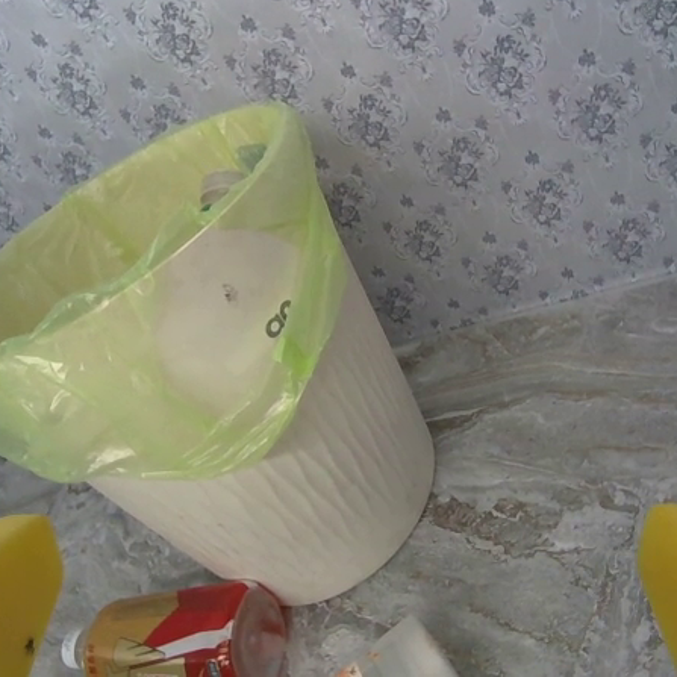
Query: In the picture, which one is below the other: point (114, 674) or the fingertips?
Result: point (114, 674)
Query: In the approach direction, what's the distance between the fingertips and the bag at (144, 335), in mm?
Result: 174
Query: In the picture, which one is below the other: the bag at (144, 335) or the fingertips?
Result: the fingertips
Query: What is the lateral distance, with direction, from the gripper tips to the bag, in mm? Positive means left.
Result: 92
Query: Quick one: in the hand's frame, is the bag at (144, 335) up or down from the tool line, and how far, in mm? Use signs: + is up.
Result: -54
